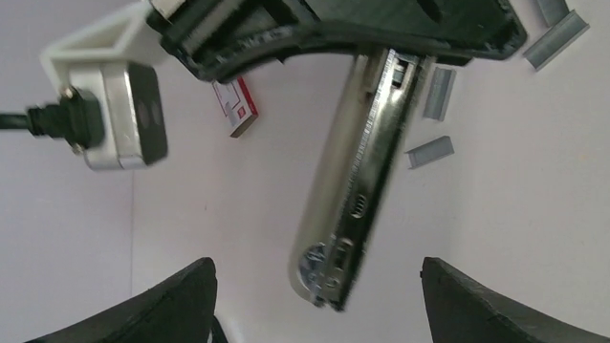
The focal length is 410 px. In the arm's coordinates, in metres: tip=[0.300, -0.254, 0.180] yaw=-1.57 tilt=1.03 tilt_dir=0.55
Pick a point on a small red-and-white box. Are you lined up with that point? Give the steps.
Small red-and-white box: pixel (241, 103)
Spot straight below the gripper: (484, 233)
Error right in the picture ≈ -0.234 m
Error up in the picture ≈ 0.115 m
Picture right, in the arm's axes = (cos(yaw), sin(yaw)) = (cos(-1.57), sin(-1.57)) = (0.001, -1.000)
Picture up, in the arm's axes = (-sin(yaw), cos(yaw)) = (1.000, 0.001)
Move = error right × picture right + error up × picture up = -0.234 × (0.001, -1.000) + 0.115 × (1.000, 0.001) = (0.115, 0.234) m
Target = tip + move = (0.300, -0.254) + (0.115, 0.234) = (0.415, -0.020) m
Distance to move = √(0.115² + 0.234²) = 0.261 m
Lined up (within 0.02 m)? 0.261 ≥ 0.02, so no
